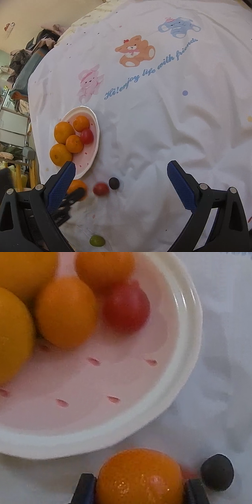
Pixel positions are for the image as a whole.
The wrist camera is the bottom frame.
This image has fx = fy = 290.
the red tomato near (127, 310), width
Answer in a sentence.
It measures about 3.3 centimetres.
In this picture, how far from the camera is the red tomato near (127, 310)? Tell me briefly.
17.7 centimetres.
